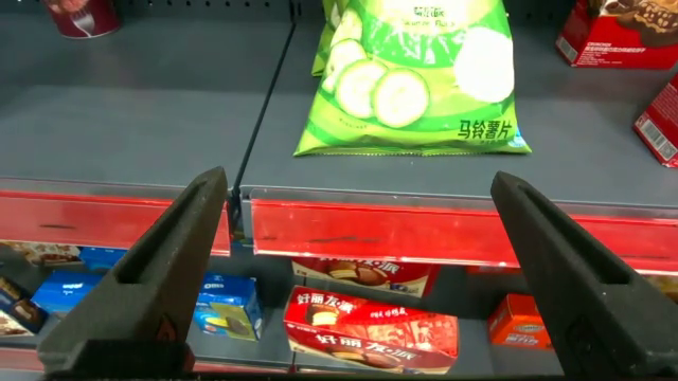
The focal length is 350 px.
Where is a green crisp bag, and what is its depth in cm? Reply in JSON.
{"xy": [415, 93], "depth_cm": 21.8}
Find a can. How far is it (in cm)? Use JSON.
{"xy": [86, 17], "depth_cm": 36.2}
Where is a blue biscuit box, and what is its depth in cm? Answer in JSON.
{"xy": [227, 315], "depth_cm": 48.6}
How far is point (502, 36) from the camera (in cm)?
21.2
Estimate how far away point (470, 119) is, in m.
0.223
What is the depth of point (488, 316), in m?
0.559
